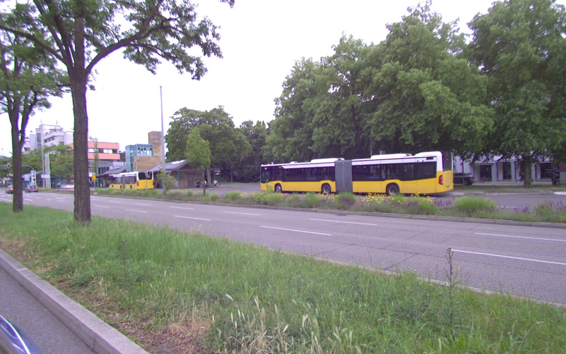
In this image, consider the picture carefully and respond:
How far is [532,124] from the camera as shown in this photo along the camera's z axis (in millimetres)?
23557

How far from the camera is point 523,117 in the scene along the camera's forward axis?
81.6 ft

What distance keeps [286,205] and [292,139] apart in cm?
1699

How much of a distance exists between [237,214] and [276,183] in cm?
1612

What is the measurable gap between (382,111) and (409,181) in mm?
6612

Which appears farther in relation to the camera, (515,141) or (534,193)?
(515,141)

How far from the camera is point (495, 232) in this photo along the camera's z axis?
370 inches

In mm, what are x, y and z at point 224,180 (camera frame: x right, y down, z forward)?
(-14525, 836, 79185)

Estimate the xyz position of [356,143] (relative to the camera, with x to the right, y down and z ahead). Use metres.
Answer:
(7.14, -3.19, 31.51)

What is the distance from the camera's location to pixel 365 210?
1536cm

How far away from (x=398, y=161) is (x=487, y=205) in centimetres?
1082

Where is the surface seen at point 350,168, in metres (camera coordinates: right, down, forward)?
(5.43, -0.66, 26.00)

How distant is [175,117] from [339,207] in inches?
1538

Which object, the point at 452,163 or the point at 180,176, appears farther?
the point at 180,176

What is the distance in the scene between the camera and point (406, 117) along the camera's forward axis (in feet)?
82.4

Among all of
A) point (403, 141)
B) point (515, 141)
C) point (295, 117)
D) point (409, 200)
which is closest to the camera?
point (409, 200)

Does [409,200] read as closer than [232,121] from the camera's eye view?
Yes

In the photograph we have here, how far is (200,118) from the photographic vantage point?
47854mm

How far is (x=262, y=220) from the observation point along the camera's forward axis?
1305 centimetres

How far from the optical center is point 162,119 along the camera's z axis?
32.1 meters

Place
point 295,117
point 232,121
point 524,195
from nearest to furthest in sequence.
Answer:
point 524,195
point 295,117
point 232,121

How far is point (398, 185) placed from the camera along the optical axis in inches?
915

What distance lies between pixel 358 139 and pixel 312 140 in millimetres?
5861
